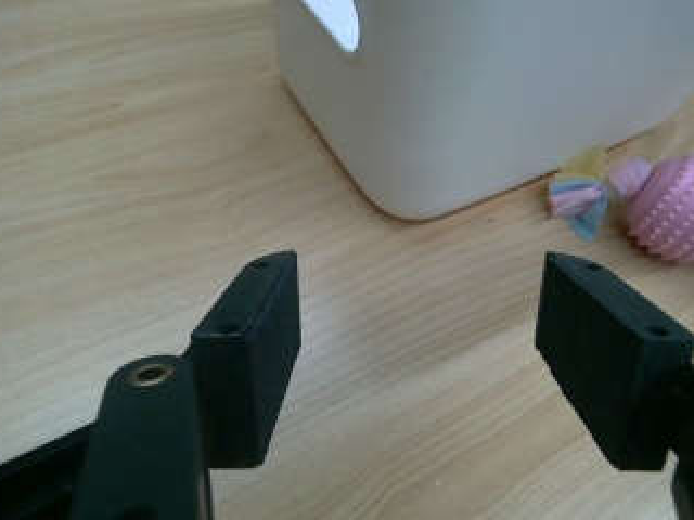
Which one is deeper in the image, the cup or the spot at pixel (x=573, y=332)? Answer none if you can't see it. none
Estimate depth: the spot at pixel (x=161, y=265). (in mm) It's about 238 mm away.
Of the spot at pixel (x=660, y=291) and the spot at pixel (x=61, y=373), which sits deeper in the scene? The spot at pixel (x=660, y=291) is the farther one.
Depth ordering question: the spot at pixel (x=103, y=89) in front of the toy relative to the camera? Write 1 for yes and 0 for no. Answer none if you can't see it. 0
